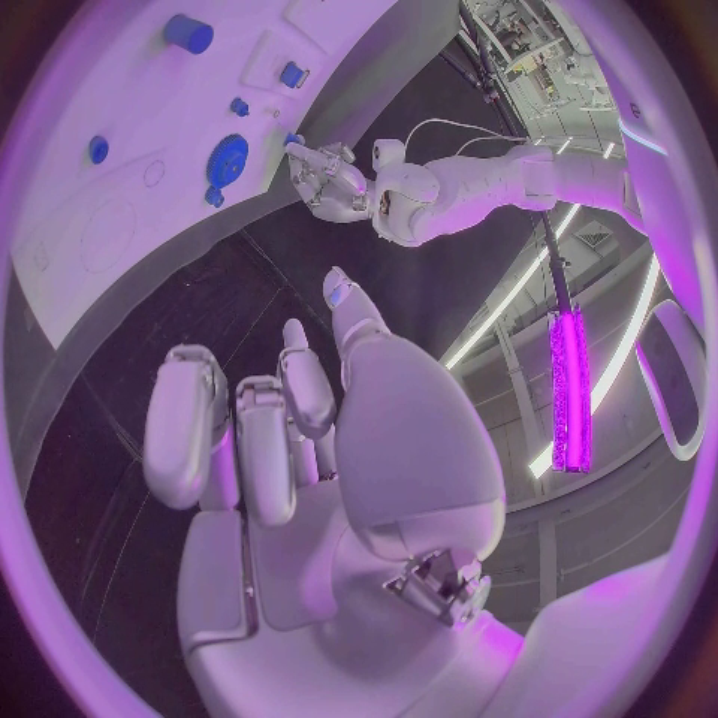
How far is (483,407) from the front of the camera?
2.56m

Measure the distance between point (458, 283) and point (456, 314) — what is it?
185mm

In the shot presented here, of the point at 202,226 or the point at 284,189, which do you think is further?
the point at 284,189

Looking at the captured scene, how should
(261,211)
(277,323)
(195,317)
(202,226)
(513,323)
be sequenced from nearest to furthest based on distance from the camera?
(202,226), (261,211), (195,317), (277,323), (513,323)

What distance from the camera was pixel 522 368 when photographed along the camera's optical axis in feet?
6.53

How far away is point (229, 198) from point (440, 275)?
3.694ft

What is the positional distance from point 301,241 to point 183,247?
0.74 m

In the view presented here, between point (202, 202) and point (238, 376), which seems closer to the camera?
point (202, 202)

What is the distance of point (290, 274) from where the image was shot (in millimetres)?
956

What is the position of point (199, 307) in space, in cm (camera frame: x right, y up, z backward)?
(-57.1, 15.2, -62.1)

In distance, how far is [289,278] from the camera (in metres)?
0.97

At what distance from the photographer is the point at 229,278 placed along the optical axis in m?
0.72

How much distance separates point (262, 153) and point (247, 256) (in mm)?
653

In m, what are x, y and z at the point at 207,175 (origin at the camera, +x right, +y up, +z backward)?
(-0.176, 0.177, -0.169)

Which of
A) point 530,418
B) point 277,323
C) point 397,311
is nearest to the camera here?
point 277,323

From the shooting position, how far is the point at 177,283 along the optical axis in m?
0.55

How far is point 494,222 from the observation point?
950 millimetres

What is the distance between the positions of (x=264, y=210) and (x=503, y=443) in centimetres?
315.5

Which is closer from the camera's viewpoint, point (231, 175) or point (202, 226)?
point (231, 175)

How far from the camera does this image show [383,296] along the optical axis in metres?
1.12

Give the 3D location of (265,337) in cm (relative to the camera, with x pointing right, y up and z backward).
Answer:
(-37.7, 7.2, -83.0)

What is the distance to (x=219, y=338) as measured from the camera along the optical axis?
2.216ft

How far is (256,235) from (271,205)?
49.9 cm
